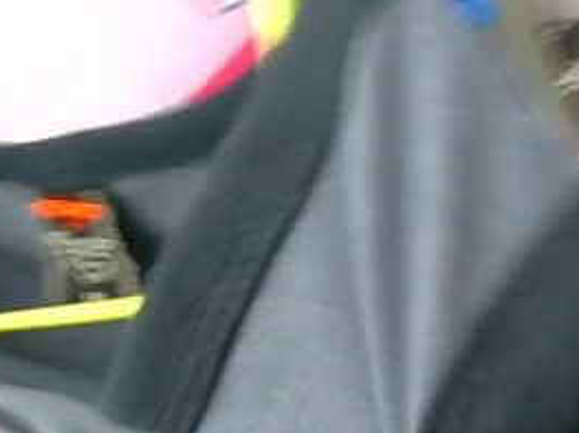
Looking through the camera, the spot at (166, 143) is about 10.6 in away.
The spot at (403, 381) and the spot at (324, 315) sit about 1.2 in from each other.
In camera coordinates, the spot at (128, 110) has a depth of 36.1 in.
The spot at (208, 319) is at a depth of 6.7 in.
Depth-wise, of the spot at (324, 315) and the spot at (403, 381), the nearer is the spot at (403, 381).
